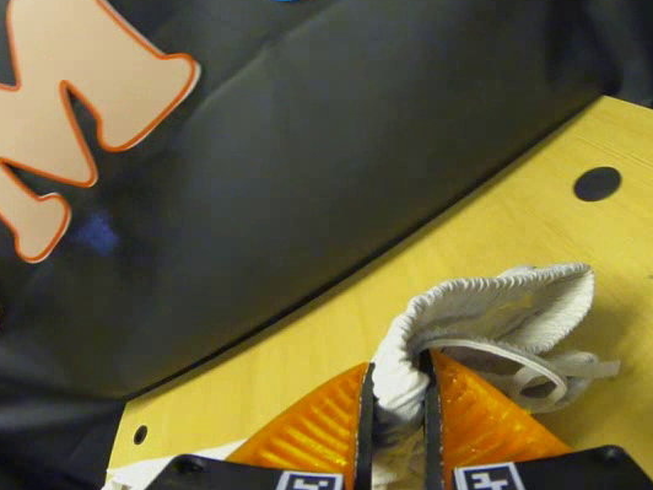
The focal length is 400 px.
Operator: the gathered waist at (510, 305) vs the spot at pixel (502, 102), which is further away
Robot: spot at pixel (502, 102)
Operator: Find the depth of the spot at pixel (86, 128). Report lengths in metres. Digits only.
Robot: 0.423
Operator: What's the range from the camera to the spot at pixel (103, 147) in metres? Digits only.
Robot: 0.443
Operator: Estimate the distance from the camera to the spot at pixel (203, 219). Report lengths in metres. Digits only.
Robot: 0.527
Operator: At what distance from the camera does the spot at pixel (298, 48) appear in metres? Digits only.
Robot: 0.406
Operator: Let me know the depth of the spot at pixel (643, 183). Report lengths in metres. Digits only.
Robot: 0.322
